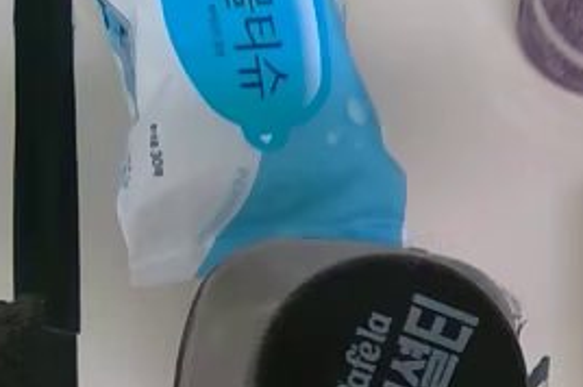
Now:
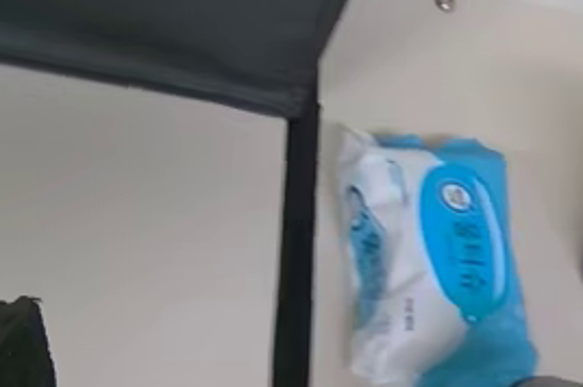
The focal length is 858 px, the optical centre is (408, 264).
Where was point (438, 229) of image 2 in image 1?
[195, 0]
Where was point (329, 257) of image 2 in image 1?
[97, 73]
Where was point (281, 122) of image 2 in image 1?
out of view
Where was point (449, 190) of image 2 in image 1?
out of view
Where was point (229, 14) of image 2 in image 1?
out of view
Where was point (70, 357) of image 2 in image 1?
out of view
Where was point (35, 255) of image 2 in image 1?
out of view
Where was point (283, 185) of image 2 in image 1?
out of view
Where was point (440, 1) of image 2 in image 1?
out of view
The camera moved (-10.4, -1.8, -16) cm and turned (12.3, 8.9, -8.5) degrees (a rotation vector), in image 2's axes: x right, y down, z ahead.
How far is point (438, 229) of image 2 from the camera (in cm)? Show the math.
Same point in image 1: (195, 0)
Lens distortion: small
With the camera's turn undone = (195, 0) rotated by (-12.3, -8.9, 8.5) degrees = (89, 146)
Parallax in x = 89 - 438 = -349 px
Pixels from centre = 89 - 408 = -319 px
Depth = (focal length * move right - pixels from centre * move ahead) / parallax = (858 * (-10.4) - (-319) * (-16)) / (-349) = (-8923.2 - 5104) / (-349) = -14027.2 / (-349) = 40.2 cm
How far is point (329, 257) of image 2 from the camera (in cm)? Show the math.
Same point in image 1: (97, 73)
Lens distortion: small
With the camera's turn undone = (97, 73) rotated by (-12.3, -8.9, 8.5) degrees = (-31, 198)
Parallax in x = -31 - 329 = -360 px
Pixels from centre = -31 - 408 = -439 px
Depth = (focal length * move right - pixels from centre * move ahead) / parallax = (858 * (-10.4) - (-439) * (-16)) / (-360) = (-8923.2 - 7024) / (-360) = -15947.2 / (-360) = 44.3 cm
